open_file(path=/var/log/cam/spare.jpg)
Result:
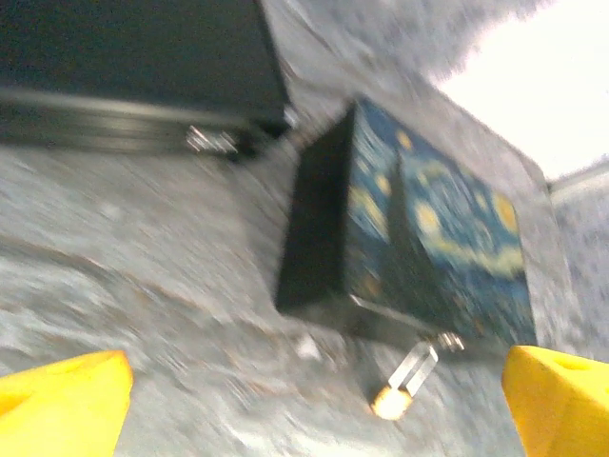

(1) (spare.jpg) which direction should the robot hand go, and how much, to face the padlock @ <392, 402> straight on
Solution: right 6.7 cm, down 19.3 cm
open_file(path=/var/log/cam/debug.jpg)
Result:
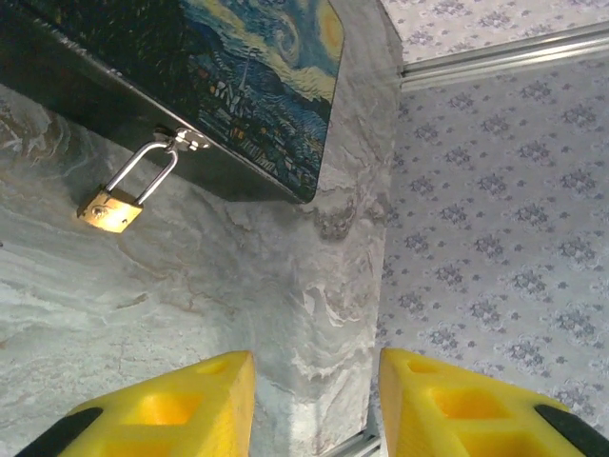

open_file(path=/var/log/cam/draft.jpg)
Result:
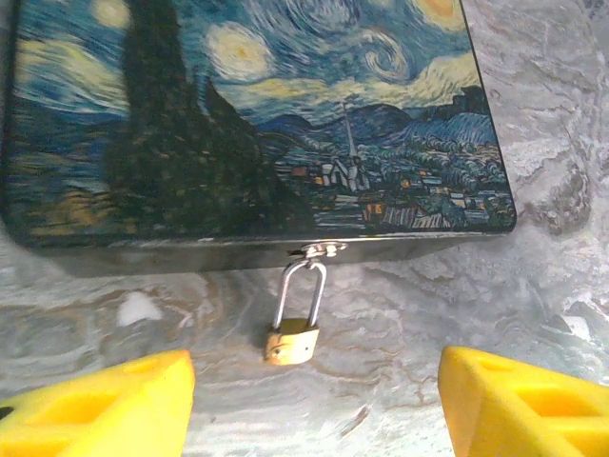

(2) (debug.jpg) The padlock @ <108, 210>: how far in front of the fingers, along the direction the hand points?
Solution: 14.3 cm
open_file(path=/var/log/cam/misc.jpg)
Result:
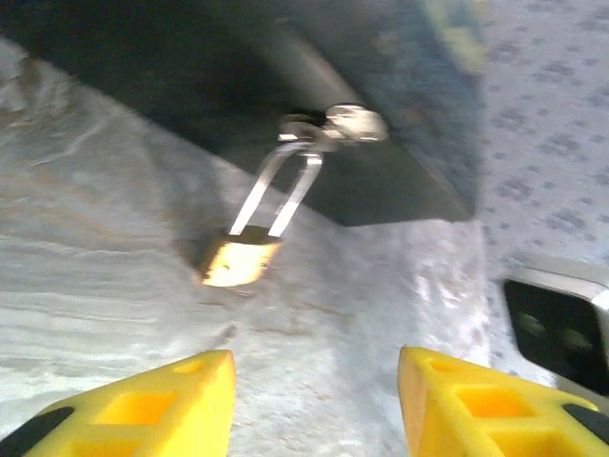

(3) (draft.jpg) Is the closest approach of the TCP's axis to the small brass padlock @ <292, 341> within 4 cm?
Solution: no
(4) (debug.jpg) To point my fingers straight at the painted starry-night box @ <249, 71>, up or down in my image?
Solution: up
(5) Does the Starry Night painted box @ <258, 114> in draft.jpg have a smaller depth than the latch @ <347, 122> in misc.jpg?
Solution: no
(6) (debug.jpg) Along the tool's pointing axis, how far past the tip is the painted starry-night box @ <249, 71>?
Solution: 18.9 cm
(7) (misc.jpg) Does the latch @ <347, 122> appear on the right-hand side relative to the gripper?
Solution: yes
